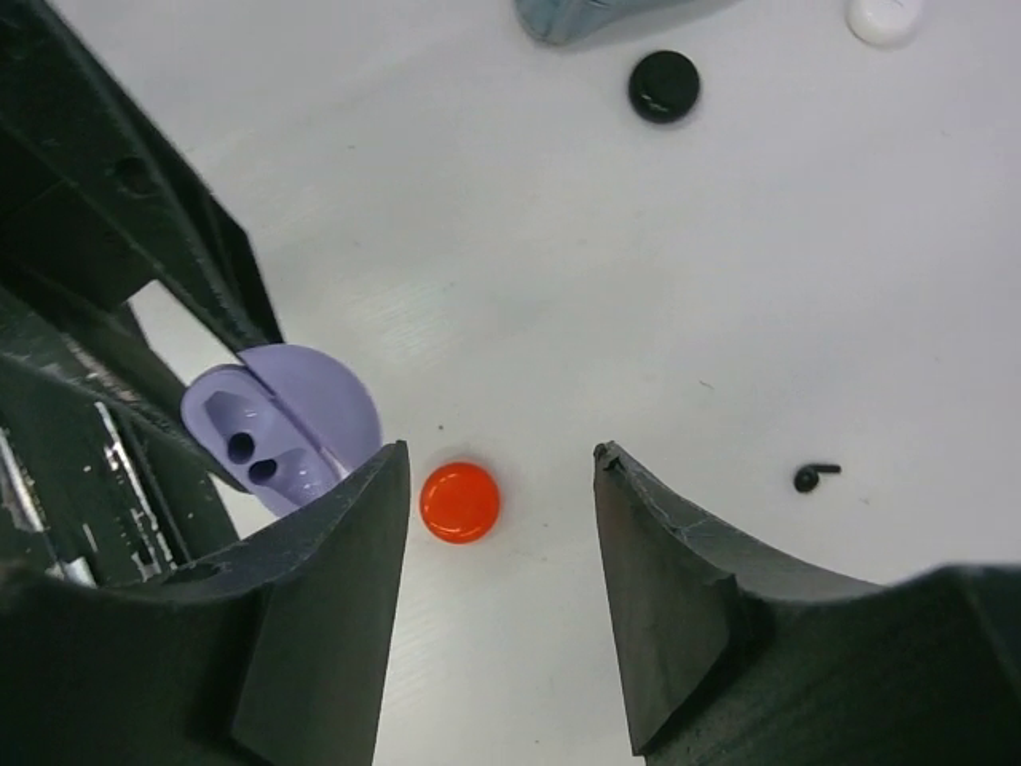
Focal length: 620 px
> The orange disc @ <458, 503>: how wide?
Something like 1.9 in.
